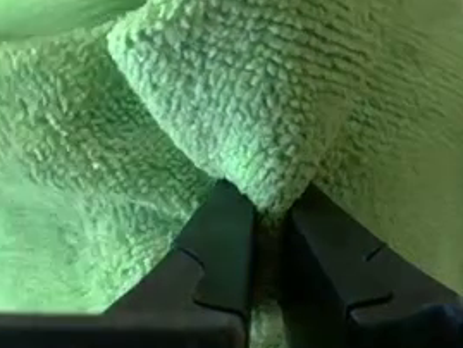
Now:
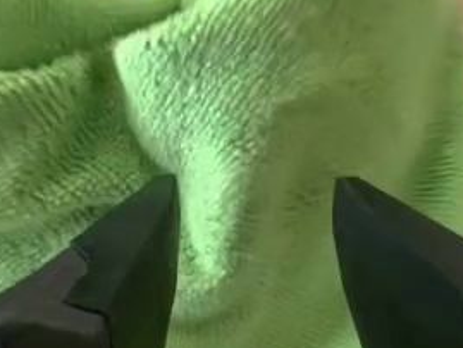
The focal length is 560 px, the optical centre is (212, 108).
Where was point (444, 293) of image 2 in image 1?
on the gripper
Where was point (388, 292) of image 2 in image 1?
on the gripper
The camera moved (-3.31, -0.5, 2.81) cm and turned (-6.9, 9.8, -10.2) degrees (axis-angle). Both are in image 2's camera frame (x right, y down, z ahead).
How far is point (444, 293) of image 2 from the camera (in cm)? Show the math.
Same point in image 1: it moves with the camera, so can't triangulate
Depth by eye ~ 6.5 cm
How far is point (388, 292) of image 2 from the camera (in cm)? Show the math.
Same point in image 1: it moves with the camera, so can't triangulate
Depth by eye ~ 8.0 cm
